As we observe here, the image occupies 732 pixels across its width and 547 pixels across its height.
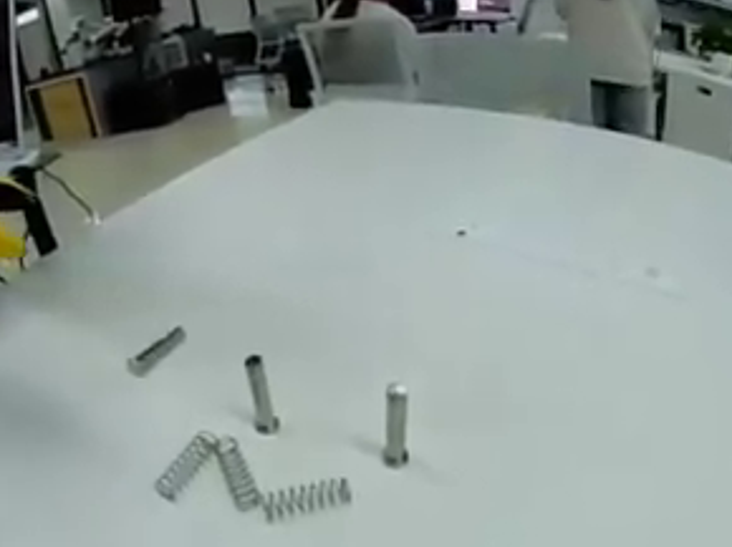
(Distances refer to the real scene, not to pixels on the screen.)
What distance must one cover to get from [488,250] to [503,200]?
0.477 ft

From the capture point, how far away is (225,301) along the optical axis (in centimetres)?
48.9

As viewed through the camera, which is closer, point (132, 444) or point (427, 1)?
point (132, 444)

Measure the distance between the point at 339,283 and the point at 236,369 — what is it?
5.74 inches

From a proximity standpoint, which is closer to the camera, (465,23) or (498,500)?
(498,500)

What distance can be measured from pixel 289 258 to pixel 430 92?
90.7 cm

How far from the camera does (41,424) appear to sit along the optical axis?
0.348m

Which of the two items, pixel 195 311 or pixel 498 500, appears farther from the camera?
pixel 195 311

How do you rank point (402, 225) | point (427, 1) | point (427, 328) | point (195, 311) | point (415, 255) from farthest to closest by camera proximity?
point (427, 1) > point (402, 225) > point (415, 255) > point (195, 311) > point (427, 328)

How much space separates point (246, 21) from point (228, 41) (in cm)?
50.8

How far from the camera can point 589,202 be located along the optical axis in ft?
2.191

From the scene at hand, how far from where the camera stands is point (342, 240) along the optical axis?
58.7cm

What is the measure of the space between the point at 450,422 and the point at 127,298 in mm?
350

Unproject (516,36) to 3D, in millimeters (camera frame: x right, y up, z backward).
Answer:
(411, 620, -1260)

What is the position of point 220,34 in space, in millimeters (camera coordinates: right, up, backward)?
(-1387, 2608, -5149)

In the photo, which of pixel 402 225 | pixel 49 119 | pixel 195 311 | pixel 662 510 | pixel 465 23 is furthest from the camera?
pixel 49 119

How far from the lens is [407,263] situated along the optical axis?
1.755 feet

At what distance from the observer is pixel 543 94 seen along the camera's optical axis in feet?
4.174

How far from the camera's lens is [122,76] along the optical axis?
4.498 m

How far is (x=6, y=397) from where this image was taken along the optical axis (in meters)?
0.378

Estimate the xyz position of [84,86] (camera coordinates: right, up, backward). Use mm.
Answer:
(-2490, 1868, -4297)

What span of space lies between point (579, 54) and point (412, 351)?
1.181m

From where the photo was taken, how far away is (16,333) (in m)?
0.466
